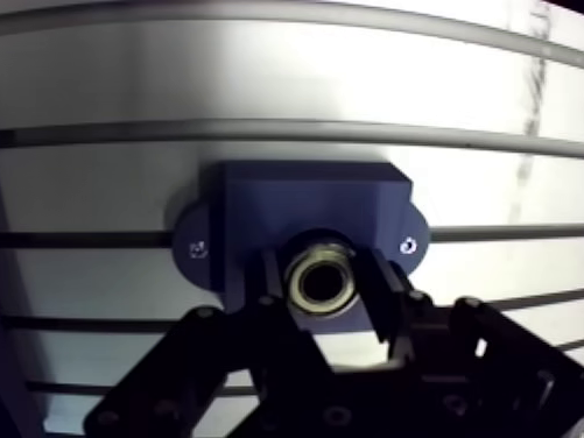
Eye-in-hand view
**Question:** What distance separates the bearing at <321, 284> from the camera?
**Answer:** around 18.0 cm

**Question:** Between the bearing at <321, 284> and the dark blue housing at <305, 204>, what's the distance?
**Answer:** around 3.4 cm

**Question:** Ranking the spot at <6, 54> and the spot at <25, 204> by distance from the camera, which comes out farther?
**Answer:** the spot at <25, 204>

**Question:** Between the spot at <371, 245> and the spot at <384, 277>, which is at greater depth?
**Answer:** the spot at <371, 245>

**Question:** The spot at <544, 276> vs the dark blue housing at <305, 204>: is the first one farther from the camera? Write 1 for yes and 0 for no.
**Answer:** 1

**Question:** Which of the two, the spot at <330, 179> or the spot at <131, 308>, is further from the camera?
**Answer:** the spot at <131, 308>

